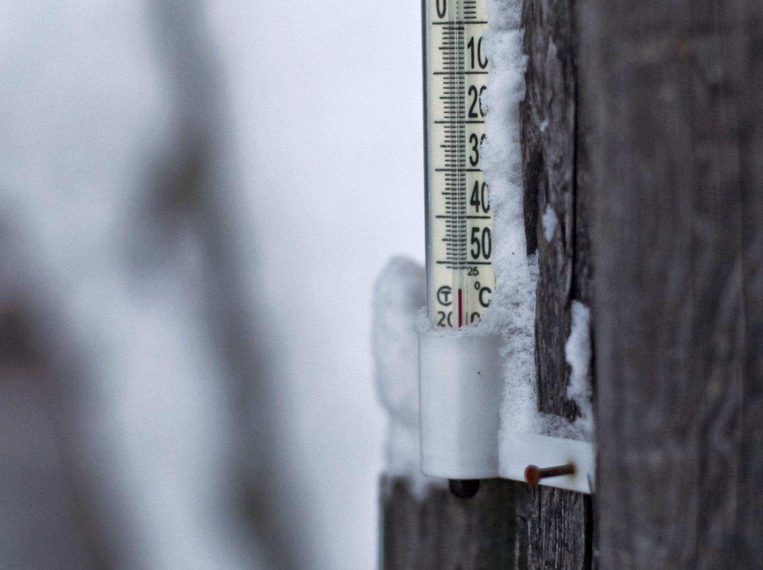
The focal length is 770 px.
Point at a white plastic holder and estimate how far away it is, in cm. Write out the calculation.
Location: (460, 404)
Endpoints: (458, 335), (461, 478)
Span in pixels = √((461 - 458)² + (478 - 335)²) = 143 px
Real span ≈ 3.7 cm
Distance from the camera = focal length × real span / span in pixels = 770 × 3.7 / 143 = 19.9 cm
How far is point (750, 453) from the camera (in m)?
0.146
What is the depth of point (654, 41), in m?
0.143
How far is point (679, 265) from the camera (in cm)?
14.6
